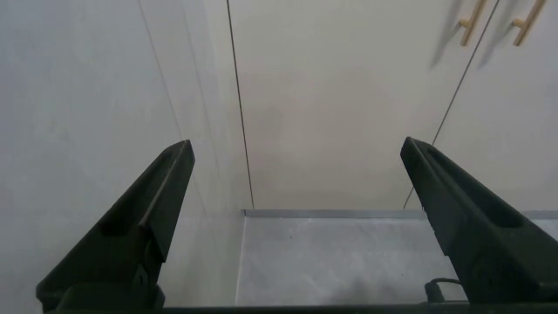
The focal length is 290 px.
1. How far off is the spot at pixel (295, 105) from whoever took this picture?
About 504 mm from the camera.
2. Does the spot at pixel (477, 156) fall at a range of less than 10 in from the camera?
no
